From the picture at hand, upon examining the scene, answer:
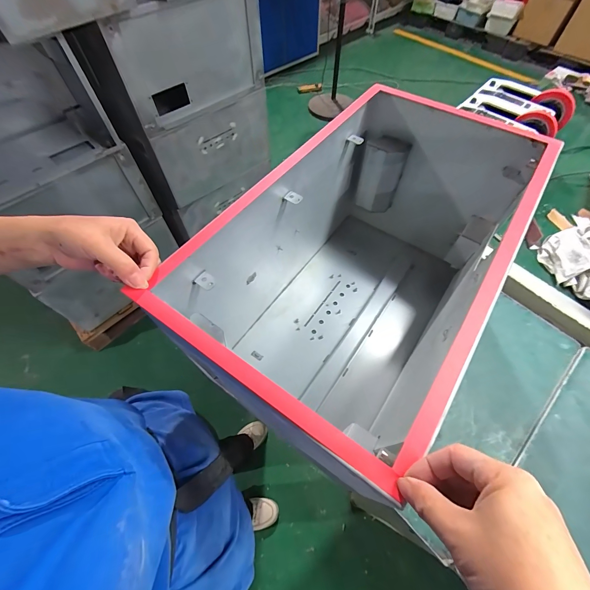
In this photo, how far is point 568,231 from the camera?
0.724m

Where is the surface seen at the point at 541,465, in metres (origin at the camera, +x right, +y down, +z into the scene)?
(0.411, 0.284, 0.487)

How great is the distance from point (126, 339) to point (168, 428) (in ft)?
3.734

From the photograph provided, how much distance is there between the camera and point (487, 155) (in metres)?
0.495

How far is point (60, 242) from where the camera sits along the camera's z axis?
0.266 meters

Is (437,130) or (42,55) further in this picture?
(42,55)

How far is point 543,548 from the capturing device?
131 mm

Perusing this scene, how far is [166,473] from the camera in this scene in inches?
11.52

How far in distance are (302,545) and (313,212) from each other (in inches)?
43.64

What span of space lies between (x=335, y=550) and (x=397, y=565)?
0.198 meters

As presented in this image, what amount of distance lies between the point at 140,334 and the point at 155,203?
0.616m

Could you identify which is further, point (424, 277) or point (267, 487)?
point (267, 487)

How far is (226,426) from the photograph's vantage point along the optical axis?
3.990 ft

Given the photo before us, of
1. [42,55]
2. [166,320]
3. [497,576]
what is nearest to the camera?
[497,576]

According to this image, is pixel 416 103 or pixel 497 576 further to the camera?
pixel 416 103

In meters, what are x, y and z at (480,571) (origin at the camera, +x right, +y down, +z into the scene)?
(0.088, 0.131, 0.139)

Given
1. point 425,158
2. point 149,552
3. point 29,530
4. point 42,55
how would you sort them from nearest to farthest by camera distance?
point 29,530
point 149,552
point 425,158
point 42,55

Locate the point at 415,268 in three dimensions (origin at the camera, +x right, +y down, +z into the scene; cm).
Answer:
(27.7, -6.2, 67.4)

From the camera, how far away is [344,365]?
0.572 m

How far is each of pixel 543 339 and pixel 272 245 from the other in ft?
1.934

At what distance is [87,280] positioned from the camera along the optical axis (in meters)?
1.147

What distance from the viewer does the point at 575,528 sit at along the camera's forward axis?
0.436 m

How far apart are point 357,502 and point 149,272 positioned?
3.631 feet
